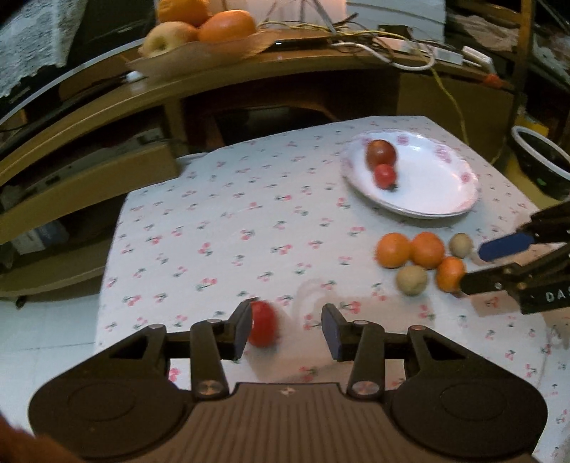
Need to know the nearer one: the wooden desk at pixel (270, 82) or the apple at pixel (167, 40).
The apple is the nearer one.
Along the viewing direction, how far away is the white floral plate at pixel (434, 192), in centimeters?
28.7 cm.
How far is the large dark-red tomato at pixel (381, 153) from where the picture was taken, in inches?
It's roughly 11.3 in from the lens.
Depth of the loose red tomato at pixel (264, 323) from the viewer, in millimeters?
The depth is 179 mm.
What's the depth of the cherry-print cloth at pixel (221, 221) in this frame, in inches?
It's roughly 11.2 in from the lens.
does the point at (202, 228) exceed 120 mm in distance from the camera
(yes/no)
yes
